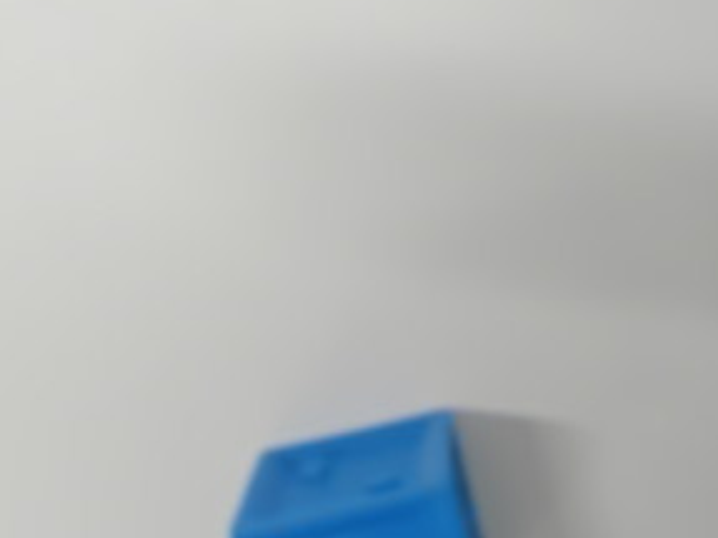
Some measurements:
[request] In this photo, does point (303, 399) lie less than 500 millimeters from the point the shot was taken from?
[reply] Yes
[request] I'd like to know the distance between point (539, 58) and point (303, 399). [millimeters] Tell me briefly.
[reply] Around 106 millimeters.
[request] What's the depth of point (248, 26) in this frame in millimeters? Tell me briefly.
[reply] About 318 millimeters.
